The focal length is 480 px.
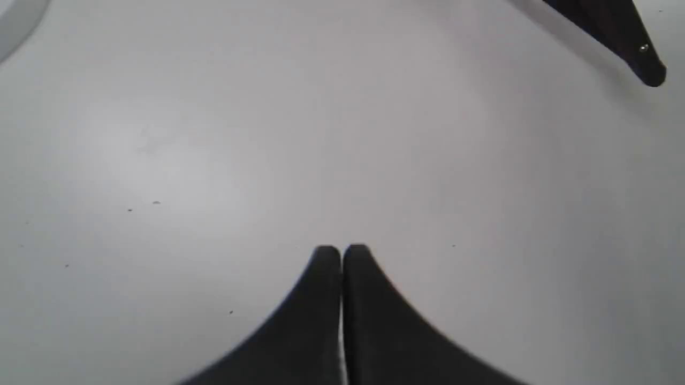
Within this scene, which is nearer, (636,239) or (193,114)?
(193,114)

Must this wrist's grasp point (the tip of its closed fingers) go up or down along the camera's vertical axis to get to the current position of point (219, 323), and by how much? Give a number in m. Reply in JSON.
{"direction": "down", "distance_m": 0.051}

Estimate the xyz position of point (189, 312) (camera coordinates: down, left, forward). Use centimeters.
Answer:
(7.4, 7.3, 24.0)

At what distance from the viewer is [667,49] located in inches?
14.63

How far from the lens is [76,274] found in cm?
22.7

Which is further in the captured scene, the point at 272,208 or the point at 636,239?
the point at 636,239

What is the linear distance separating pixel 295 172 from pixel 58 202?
11.6 cm

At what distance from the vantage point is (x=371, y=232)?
277mm

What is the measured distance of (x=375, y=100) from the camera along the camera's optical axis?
28.8cm

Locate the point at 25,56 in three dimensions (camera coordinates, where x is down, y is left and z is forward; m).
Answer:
(-0.052, 0.149, 0.233)

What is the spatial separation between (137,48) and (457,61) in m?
0.190

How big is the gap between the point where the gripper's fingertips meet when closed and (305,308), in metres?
0.038

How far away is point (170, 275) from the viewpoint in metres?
0.240

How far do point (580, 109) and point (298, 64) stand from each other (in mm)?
201

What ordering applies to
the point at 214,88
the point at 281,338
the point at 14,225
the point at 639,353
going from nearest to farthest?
the point at 281,338
the point at 14,225
the point at 214,88
the point at 639,353

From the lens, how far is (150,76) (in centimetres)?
25.0

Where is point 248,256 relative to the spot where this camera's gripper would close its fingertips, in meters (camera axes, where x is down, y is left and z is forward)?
(0.019, 0.048, 0.132)

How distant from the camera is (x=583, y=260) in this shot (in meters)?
0.321

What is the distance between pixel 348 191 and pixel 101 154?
0.129 m

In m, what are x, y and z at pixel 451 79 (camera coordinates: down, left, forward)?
(-0.054, -0.073, 0.307)

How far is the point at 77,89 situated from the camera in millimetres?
238

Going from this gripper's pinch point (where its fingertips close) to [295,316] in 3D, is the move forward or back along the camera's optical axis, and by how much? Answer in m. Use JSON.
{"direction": "back", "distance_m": 0.040}

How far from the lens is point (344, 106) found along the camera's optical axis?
0.924ft

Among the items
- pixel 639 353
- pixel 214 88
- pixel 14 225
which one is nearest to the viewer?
pixel 14 225

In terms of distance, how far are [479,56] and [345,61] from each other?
0.306ft

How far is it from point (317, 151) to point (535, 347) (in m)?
0.183

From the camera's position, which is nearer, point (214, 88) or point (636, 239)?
point (214, 88)
